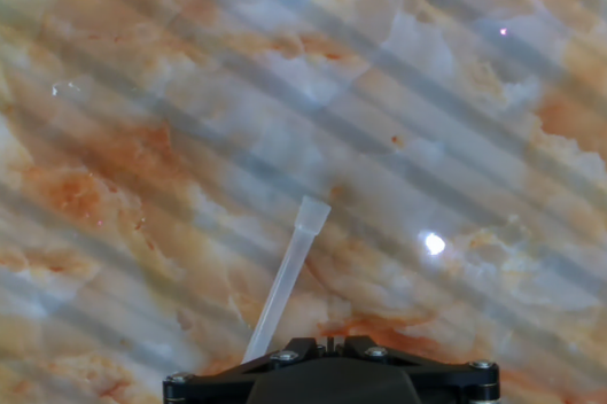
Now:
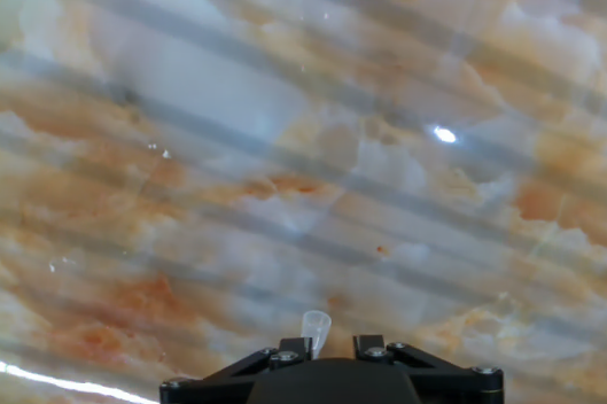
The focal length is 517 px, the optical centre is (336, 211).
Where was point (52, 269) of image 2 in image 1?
[54, 92]
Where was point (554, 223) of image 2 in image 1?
[574, 142]
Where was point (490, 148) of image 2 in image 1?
[520, 47]
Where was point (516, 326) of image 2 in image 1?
[523, 259]
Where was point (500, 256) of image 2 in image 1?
[516, 171]
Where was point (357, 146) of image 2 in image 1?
[391, 19]
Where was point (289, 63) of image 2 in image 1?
out of view
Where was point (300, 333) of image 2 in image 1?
[294, 223]
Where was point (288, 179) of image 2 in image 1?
[317, 41]
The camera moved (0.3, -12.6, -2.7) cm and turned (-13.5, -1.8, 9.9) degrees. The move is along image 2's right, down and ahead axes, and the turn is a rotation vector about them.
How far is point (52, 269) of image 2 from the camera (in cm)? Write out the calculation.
Same point in image 1: (54, 92)
Lens distortion: small
With the camera's turn undone = (54, 92) rotated by (13.5, 1.8, -9.9) degrees = (27, 12)
Parallax in y = 12 − 269 = -257 px
Pixels from centre = 12 − 211 = -199 px
Depth = (focal length × move down − pixels from centre × move ahead) ÷ parallax = (517 × (-12.6) − (-199) × (-2.7)) ÷ (-257) = (-6514.2 − 537.3) ÷ (-257) = -7051.5 ÷ (-257) = 27.4 cm
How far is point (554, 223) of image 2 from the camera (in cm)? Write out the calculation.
Same point in image 1: (574, 142)
Lens distortion: small
With the camera's turn undone = (574, 142) rotated by (13.5, 1.8, -9.9) degrees = (584, -37)
Parallax in y = -37 − 223 = -260 px
Pixels from centre = -37 − 211 = -248 px
Depth = (focal length × move down − pixels from centre × move ahead) ÷ parallax = (517 × (-12.6) − (-248) × (-2.7)) ÷ (-260) = (-6514.2 − 669.6) ÷ (-260) = -7183.8 ÷ (-260) = 27.6 cm
